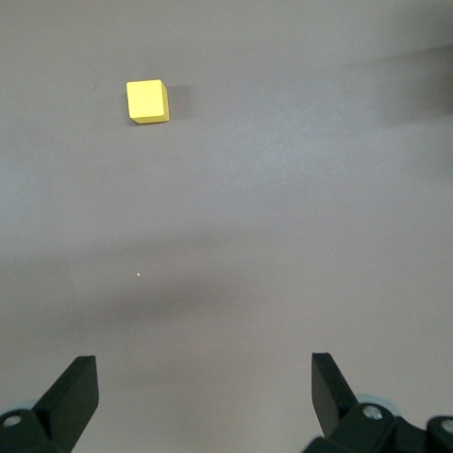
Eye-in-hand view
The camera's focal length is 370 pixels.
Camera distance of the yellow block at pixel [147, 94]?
50.8 cm.
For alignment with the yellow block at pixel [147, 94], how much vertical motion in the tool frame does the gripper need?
Up 20.4 cm.
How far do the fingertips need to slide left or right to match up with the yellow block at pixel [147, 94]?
Left 9.9 cm.
